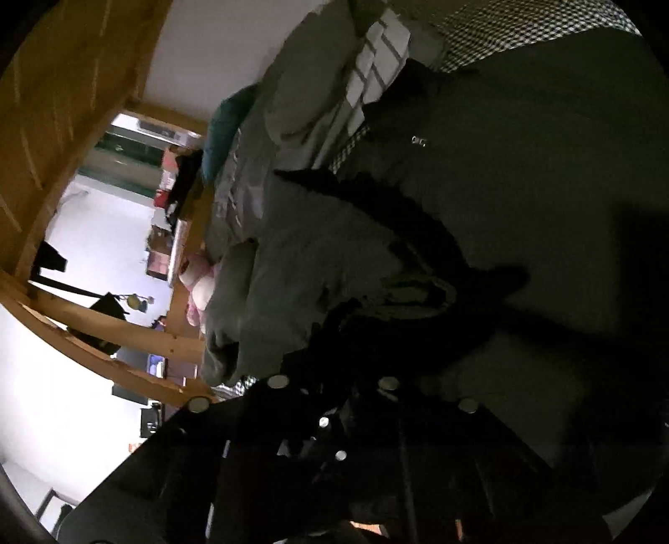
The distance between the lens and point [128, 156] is 144.6 centimeters.
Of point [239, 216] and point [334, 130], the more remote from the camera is point [239, 216].
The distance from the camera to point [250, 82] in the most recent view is 95.0 centimeters.
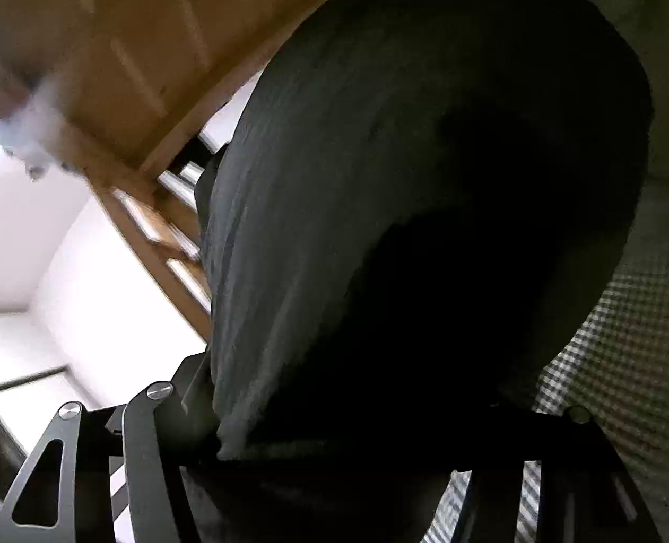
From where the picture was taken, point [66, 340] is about 222.9 centimeters away.
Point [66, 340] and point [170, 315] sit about 125.3 centimeters from each other.
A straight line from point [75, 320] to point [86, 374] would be 50.2 centimeters long.
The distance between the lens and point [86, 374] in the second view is 224.5 centimeters.
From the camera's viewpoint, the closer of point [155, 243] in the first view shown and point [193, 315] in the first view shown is point [193, 315] in the first view shown.
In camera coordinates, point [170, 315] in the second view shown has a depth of 230.9 centimeters.
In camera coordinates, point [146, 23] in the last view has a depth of 41.7 centimeters.
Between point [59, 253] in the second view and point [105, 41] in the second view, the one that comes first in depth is point [105, 41] in the second view.
